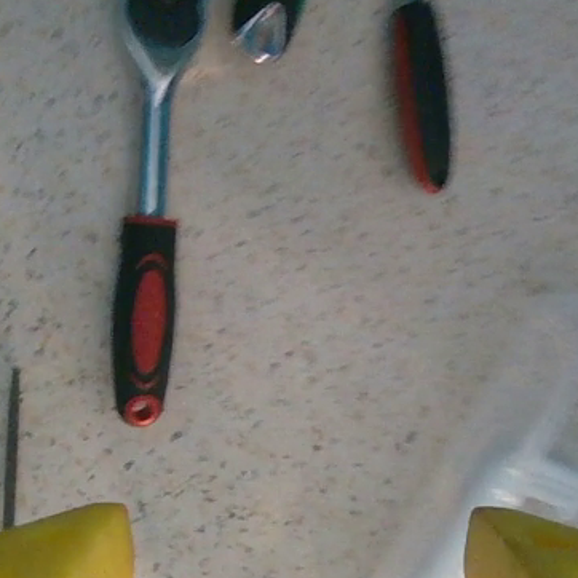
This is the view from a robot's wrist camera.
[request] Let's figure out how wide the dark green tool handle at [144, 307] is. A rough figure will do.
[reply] 19 mm
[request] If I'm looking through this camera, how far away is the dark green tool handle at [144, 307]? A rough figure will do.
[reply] 191 mm
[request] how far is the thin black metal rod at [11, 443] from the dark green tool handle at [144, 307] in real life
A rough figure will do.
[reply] 61 mm
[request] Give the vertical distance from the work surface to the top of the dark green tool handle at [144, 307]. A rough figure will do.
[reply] 18 mm
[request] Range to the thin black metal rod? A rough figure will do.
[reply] 195 mm
